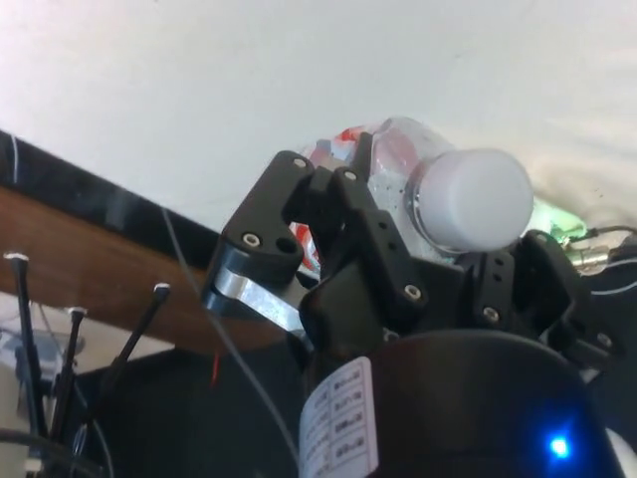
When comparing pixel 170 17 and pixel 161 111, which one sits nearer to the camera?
pixel 170 17

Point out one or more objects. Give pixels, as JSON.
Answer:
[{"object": "white cap", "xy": [472, 199]}]

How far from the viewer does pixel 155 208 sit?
929mm

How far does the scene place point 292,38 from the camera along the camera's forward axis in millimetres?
565

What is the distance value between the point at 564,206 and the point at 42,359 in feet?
4.706

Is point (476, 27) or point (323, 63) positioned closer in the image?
point (476, 27)

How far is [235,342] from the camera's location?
1.437 m

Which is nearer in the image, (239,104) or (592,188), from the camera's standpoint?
(239,104)

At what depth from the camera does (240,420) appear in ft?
4.798

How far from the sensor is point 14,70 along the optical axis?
0.608 m

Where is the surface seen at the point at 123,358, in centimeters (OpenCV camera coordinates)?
(-36.1, 19.9, 111.8)

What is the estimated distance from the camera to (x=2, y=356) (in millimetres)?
1658

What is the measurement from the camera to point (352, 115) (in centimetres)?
66.0

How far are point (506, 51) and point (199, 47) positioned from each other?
289mm

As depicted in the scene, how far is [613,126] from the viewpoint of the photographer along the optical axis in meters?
0.668

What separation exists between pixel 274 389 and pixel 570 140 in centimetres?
93.4

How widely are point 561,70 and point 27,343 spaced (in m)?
0.942

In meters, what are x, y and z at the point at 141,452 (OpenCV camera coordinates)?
(-0.472, 0.536, 1.611)
